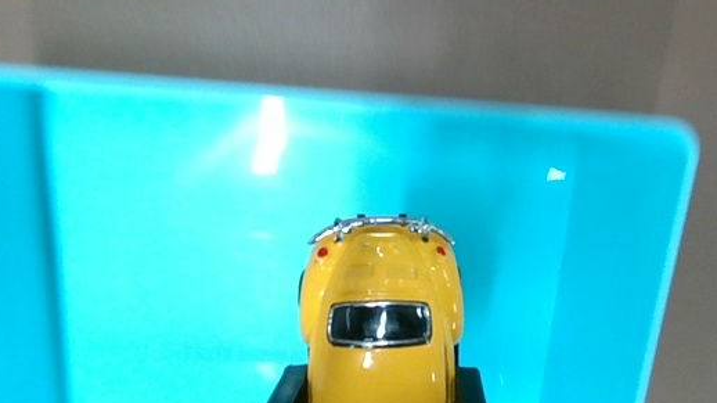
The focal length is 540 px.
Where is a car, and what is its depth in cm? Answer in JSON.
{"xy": [381, 295], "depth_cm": 13.8}
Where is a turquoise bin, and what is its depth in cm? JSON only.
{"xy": [144, 209], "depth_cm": 29.6}
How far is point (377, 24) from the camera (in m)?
0.28
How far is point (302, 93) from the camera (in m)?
0.29
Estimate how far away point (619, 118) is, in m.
0.30
